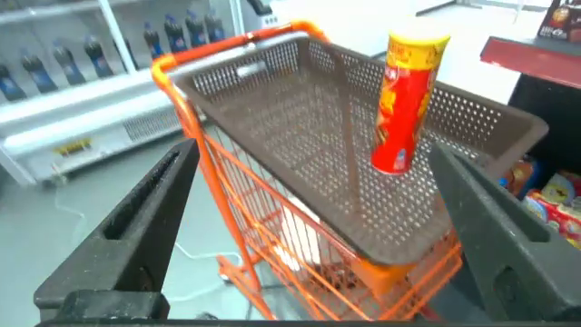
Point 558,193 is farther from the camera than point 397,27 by 33.2 centimetres.
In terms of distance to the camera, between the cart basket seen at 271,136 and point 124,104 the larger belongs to point 124,104.
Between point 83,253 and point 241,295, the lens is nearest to point 83,253.
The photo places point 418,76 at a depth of 34.4 centimetres.
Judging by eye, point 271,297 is 107.3 centimetres from the camera.
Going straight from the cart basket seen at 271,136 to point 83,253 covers 47.7 centimetres.
